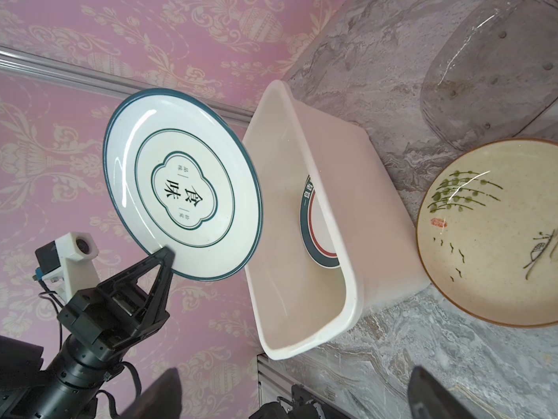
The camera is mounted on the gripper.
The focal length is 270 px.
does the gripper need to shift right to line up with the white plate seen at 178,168 No
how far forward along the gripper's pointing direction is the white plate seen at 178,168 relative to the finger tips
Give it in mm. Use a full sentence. The forward offset of the white plate seen at 178,168 from the gripper's fingertips along the gripper's axis is 198 mm.
